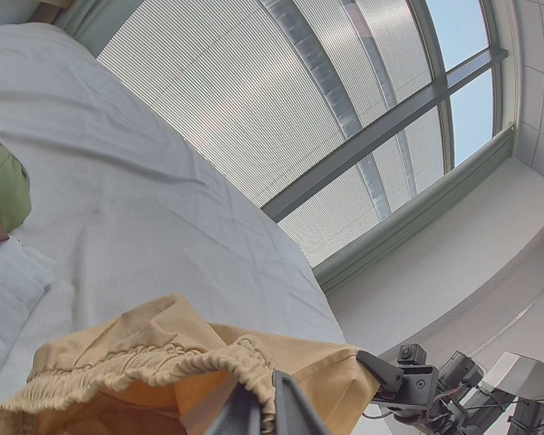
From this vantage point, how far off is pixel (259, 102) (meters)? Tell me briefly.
Estimated at 1.2 m.
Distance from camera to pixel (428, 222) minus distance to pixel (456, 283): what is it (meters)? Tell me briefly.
Approximately 0.3 m.
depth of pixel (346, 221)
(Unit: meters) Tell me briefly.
Looks like 1.8 m.
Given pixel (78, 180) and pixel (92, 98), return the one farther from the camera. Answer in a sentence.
It would be pixel (92, 98).
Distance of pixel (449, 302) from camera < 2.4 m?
Yes
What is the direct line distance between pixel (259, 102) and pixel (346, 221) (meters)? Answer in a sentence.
My estimate is 1.1 m.
